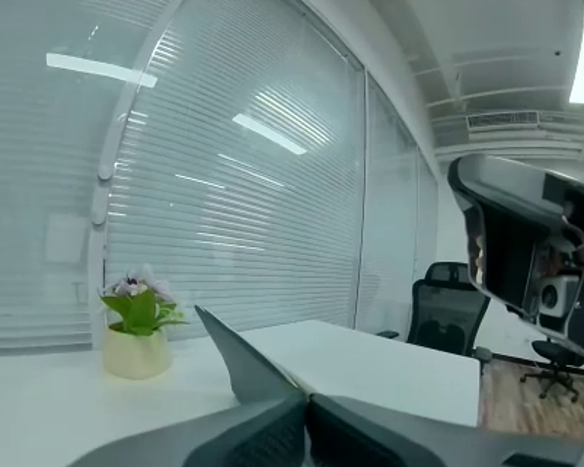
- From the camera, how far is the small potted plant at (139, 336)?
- roughly 0.276 m
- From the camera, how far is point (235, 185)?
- roughly 0.650 m
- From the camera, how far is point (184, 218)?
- roughly 0.541 m
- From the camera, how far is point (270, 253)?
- roughly 0.715 m
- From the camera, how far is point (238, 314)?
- roughly 0.607 m
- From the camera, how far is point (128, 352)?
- roughly 0.262 m
